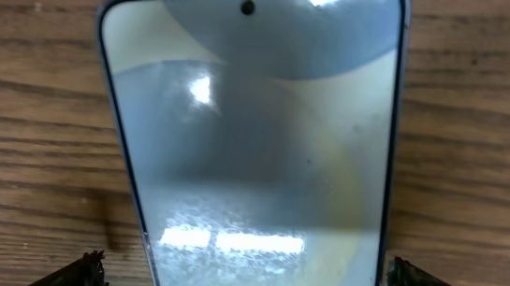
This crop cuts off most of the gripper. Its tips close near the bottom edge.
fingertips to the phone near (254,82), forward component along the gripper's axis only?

11 mm

